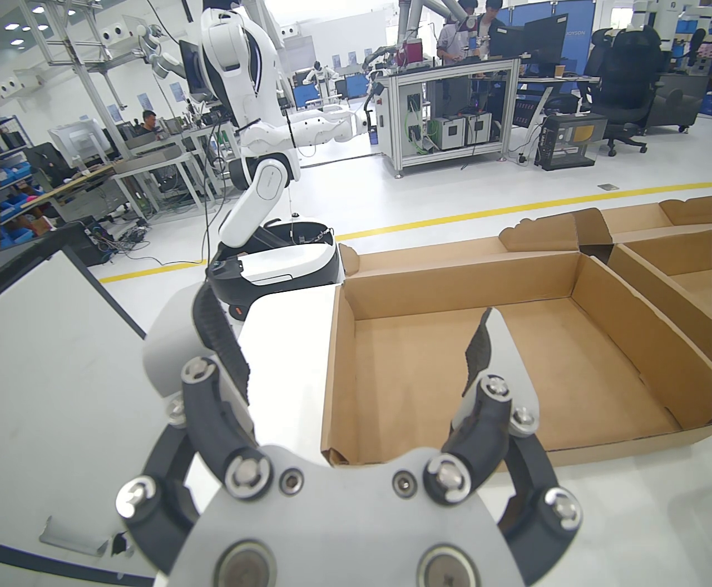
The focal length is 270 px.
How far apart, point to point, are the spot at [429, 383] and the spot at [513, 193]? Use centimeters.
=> 245.2cm
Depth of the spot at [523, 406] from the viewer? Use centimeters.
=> 8.0cm
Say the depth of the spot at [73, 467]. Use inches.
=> 13.6in
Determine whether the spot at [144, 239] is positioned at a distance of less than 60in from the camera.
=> No
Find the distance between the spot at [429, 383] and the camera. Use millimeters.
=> 291mm
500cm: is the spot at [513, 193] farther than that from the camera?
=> No
